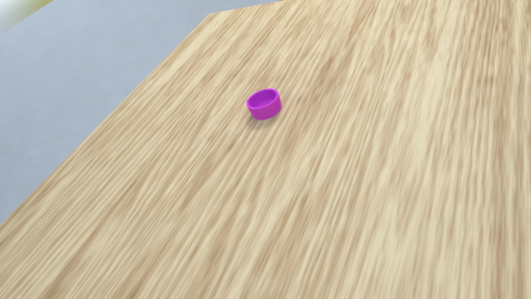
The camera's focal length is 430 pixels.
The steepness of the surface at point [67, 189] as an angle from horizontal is 0 degrees.
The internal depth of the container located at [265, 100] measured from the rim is 0.01 meters.
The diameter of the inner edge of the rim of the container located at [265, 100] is 0.03 meters.
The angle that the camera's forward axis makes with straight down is 54 degrees.
